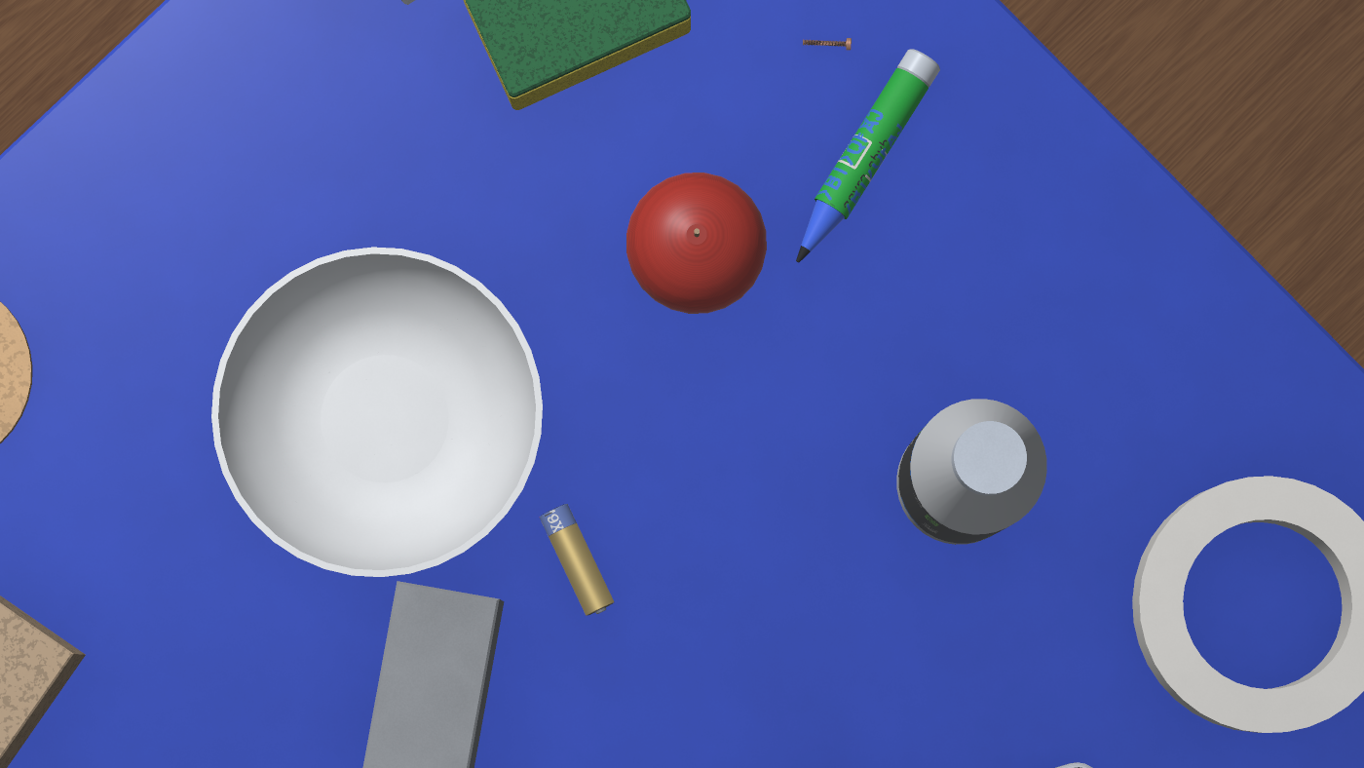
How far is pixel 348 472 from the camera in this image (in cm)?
157.1

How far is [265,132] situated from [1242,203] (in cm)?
95.9

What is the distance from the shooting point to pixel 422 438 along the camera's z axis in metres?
1.573

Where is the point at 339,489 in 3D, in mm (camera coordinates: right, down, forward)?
(-156, 48, 1570)

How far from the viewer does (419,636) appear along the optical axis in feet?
5.006

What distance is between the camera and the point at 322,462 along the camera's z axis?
1.572 metres

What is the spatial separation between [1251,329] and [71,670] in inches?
22.01

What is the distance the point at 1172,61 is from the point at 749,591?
2.980ft

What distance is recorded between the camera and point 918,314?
1582 mm

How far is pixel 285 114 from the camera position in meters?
1.591

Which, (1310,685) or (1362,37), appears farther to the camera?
(1362,37)

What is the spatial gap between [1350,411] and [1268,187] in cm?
79.9

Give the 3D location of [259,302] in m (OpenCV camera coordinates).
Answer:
(-0.188, -0.036, 1.539)

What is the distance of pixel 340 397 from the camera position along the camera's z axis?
1575 millimetres

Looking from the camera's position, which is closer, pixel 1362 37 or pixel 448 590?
pixel 448 590

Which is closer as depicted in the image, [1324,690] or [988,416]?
[988,416]

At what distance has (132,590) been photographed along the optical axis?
157.1cm
